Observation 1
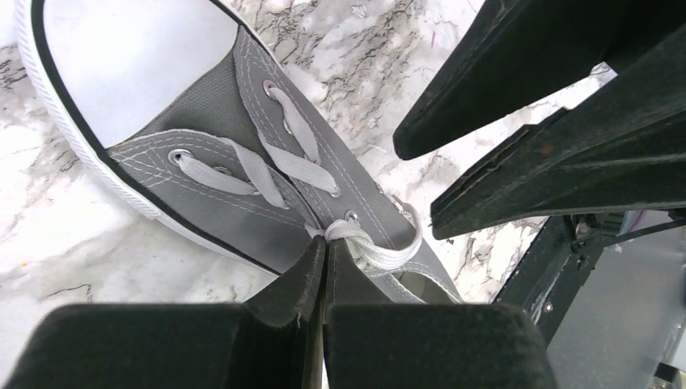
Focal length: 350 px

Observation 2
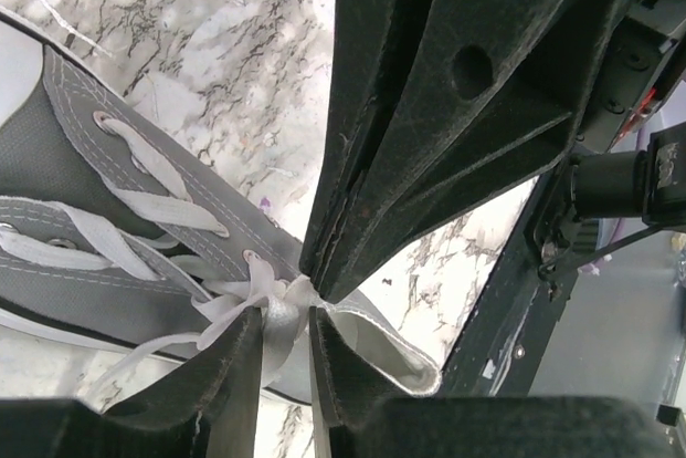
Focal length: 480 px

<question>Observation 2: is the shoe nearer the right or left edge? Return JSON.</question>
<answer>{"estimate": "left"}</answer>
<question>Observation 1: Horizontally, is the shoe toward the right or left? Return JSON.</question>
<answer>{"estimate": "left"}</answer>
